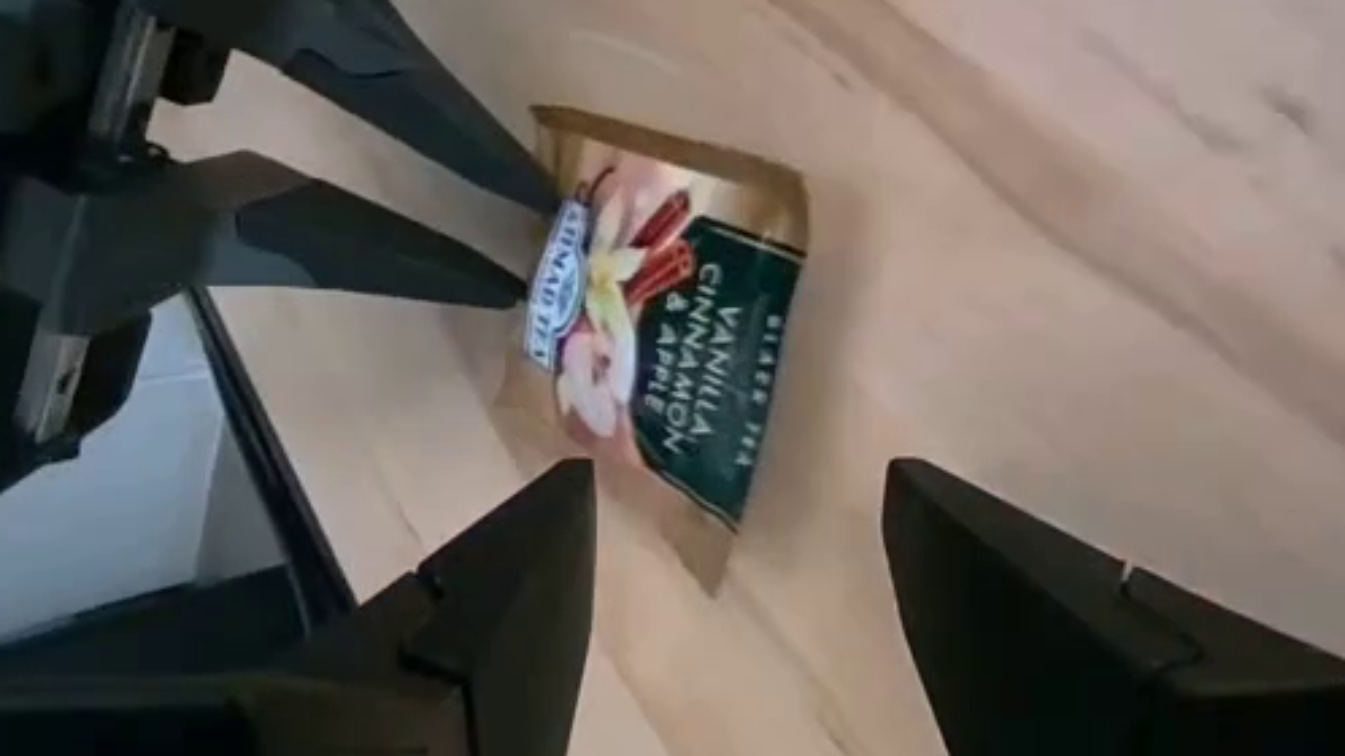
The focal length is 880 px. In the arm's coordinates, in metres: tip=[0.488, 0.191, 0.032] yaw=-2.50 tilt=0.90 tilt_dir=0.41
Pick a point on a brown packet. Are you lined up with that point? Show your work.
Brown packet: at (646, 352)
Spot straight below the gripper: (892, 446)
Error right in the picture ≈ -0.045 m
Error up in the picture ≈ 0.009 m
Picture right, in the arm's axes = (cos(yaw), sin(yaw)) = (cos(-2.50), sin(-2.50)) = (-0.801, -0.598)
Picture up, in the arm's axes = (-sin(yaw), cos(yaw)) = (0.598, -0.801)
Move = error right · picture right + error up · picture up = -0.045 · (-0.801, -0.598) + 0.009 · (0.598, -0.801) = (0.041, 0.020) m
Target = tip + move = (0.488, 0.191) + (0.041, 0.020) = (0.529, 0.211) m
Length of the move = √(0.041² + 0.020²) = 0.046 m
Lined up (within 0.02 m)? 0.046 ≥ 0.02, so no
